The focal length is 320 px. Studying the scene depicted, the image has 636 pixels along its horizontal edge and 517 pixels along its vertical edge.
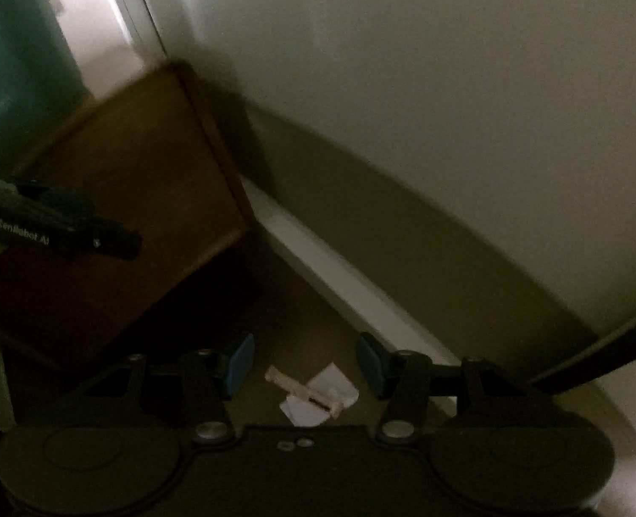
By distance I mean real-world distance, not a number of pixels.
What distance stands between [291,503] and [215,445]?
0.021 metres

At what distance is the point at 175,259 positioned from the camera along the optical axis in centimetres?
45.8

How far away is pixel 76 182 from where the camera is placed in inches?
11.34

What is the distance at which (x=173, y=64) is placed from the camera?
0.970ft

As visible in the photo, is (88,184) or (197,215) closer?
(88,184)

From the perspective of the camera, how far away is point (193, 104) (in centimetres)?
34.4

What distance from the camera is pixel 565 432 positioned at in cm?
4.4

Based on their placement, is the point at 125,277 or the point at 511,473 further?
the point at 125,277

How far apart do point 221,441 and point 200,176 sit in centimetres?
41.7

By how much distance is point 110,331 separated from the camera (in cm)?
43.5

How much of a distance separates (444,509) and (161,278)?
50.2cm

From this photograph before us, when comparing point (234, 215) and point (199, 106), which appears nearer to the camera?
point (199, 106)

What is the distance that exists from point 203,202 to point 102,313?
0.797 feet

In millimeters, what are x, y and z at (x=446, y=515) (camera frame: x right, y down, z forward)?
(20, 39, 33)

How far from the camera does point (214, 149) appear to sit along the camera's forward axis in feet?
1.315

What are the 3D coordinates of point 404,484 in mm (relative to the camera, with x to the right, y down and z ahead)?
(14, 37, 41)

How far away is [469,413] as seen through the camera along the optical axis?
0.061m

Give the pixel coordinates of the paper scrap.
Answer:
(320, 394)
